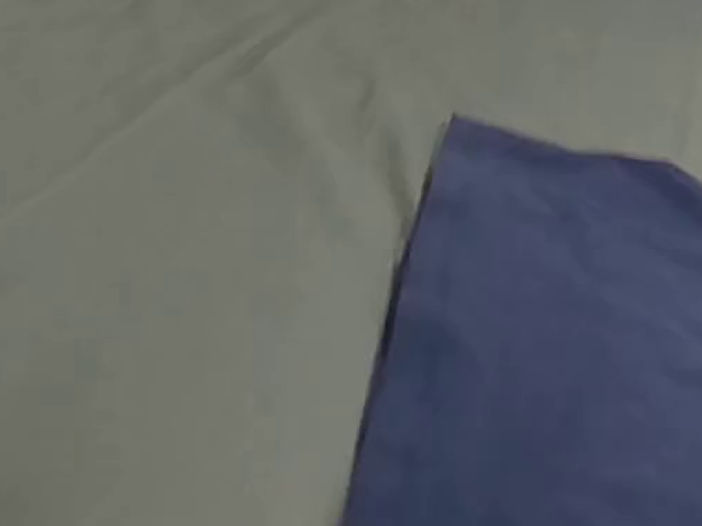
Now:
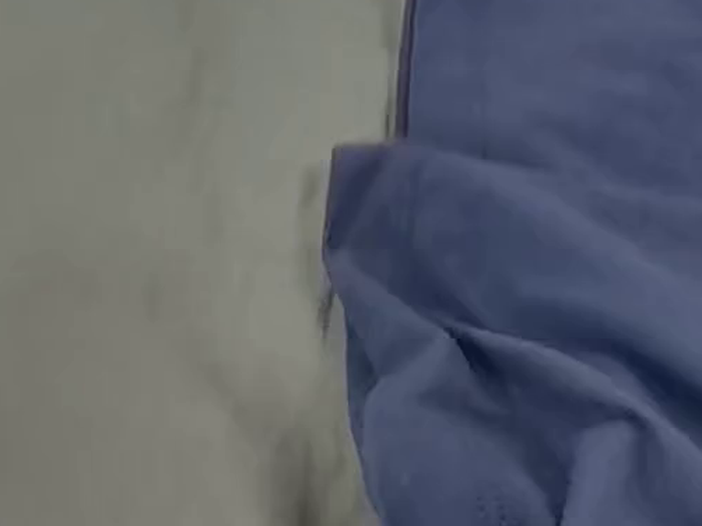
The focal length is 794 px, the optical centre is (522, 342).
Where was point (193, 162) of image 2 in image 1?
[279, 265]
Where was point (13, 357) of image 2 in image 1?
[154, 328]
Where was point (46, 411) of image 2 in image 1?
[170, 359]
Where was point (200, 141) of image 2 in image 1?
[284, 256]
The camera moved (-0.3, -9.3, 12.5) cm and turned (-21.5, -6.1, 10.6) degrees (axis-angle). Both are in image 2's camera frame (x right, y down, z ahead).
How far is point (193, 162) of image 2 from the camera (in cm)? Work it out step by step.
Same point in image 1: (279, 265)
Lens distortion: too large to triangulate
Depth ≈ 18.9 cm
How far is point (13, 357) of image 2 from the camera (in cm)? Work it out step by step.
Same point in image 1: (154, 328)
Lens distortion: too large to triangulate
Depth ≈ 16.0 cm
